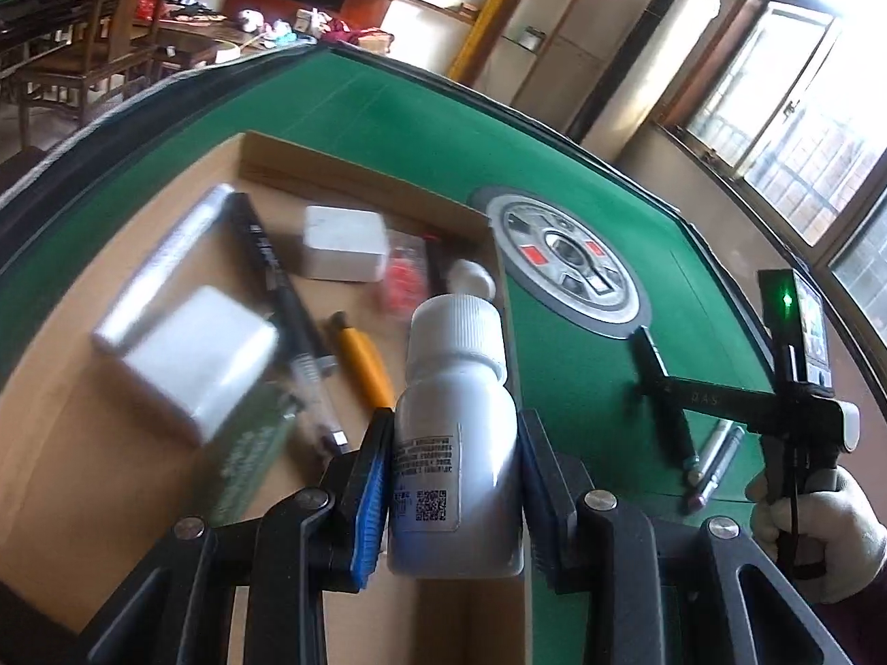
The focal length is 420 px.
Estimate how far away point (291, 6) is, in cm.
187.1
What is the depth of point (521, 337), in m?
0.301
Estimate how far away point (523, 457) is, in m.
0.097
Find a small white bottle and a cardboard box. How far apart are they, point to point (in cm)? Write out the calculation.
Small white bottle: pixel (453, 521), depth ≈ 8.3 cm
Cardboard box: pixel (128, 475), depth ≈ 11.8 cm
Gap across the image ≈ 12.8 cm
Depth gap = 11.8 - 8.3 = 3.5 cm
Distance = √(gap across the image² + depth gap²) = √(12.8² + 3.5²) = 13.3 cm
